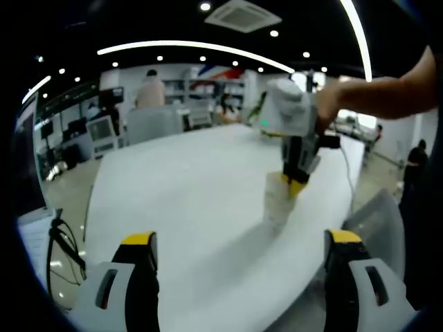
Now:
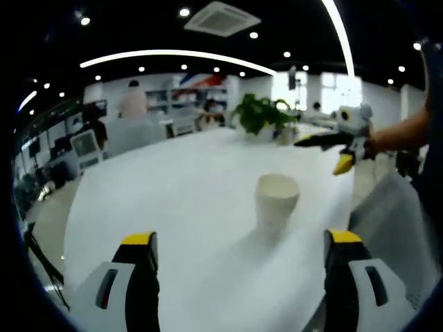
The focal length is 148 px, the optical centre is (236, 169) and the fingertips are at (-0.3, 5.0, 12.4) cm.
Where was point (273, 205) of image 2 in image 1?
[276, 200]
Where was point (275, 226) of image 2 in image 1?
[277, 221]
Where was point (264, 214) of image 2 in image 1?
[267, 209]
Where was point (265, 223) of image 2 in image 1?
[268, 218]
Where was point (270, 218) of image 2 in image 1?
[273, 213]
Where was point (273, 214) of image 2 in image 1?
[276, 209]
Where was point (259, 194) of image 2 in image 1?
[265, 189]
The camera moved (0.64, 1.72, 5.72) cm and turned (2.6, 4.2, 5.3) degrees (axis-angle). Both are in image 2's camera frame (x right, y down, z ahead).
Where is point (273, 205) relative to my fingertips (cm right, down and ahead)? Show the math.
Match in image 1: (276, 200)
Lens distortion: small
Corrected for the turn = (276, 200) rotated by (-2.6, -4.2, -5.3) degrees = (268, 203)
Parallax in x = 268 - 273 = -5 px, too small to triangulate
Estimated depth: about 20.0 cm
Right of the camera: about 5.1 cm
Down from the camera: about 5.0 cm
Offset = (right, down, depth) - fingertips = (5.1, 5.0, 20.0) - (-0.3, 5.0, 12.4) = (5.4, 0.0, 7.6) cm
Would the fingertips close on that exact spot? no
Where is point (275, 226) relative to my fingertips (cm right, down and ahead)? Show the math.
Match in image 1: (277, 221)
Lens distortion: small
Corrected for the turn = (277, 221) rotated by (-2.6, -4.2, -5.3) degrees = (271, 224)
Parallax in x = 271 - 275 = -4 px, too small to triangulate
Estimated depth: about 22.3 cm
Right of the camera: about 6.2 cm
Down from the camera: about 9.2 cm
Offset = (right, down, depth) - fingertips = (6.2, 9.2, 22.3) - (-0.3, 5.0, 12.4) = (6.5, 4.2, 9.9) cm
Would the fingertips close on that exact spot? no
